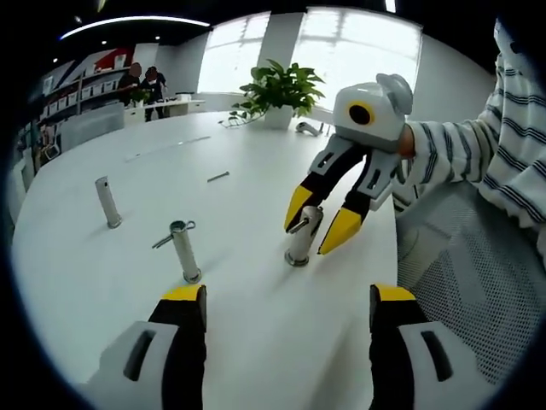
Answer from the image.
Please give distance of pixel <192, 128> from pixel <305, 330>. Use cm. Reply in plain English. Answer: Estimated: 75.4 centimeters.
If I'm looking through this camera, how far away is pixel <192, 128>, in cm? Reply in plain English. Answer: 61.1 centimeters, roughly.
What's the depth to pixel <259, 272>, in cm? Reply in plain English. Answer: Roughly 17.2 centimeters from the viewpoint.
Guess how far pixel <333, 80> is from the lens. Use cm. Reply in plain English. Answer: About 192.8 centimeters from the camera.
